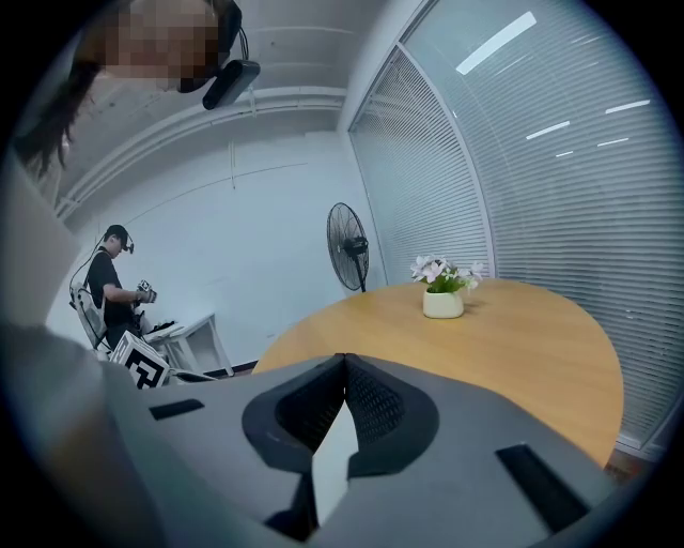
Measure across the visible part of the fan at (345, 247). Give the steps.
Real span ≈ 34.4 cm
Edges: (329, 249), (366, 245)
Span in the image = sqrt((366 - 329)^2 + (249 - 245)^2) = 37 px
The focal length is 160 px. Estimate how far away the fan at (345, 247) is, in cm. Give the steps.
Depth = focal length * real span / span in the image = 160 * 34.4 / 37 = 148.8 cm
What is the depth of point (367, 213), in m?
1.681
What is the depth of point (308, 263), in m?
1.710
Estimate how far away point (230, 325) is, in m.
1.505
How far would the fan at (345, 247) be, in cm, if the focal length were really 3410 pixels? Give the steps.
Depth = focal length * real span / span in the image = 3410 * 34.4 / 37 = 3170.4 cm
